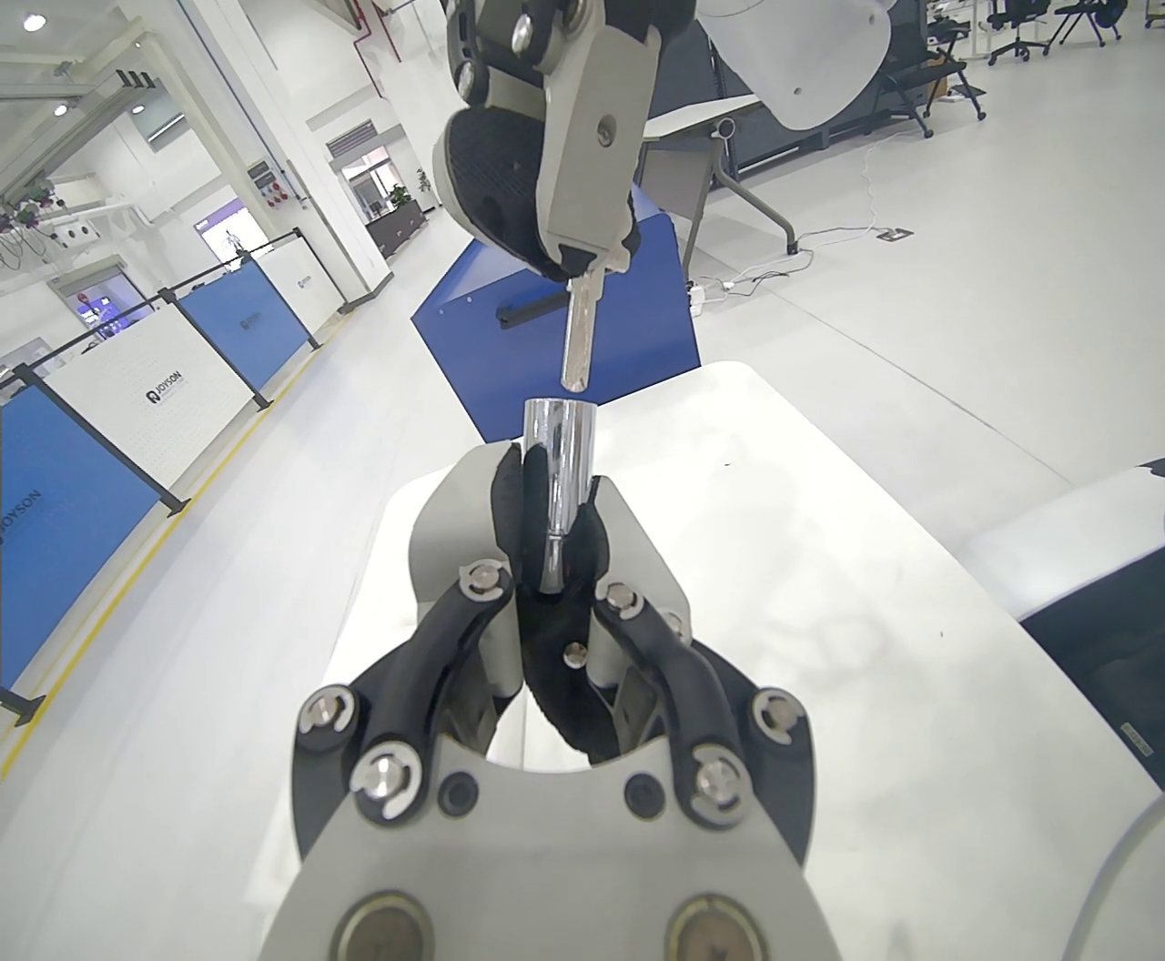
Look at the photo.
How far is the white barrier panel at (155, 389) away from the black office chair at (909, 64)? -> 596.3 centimeters
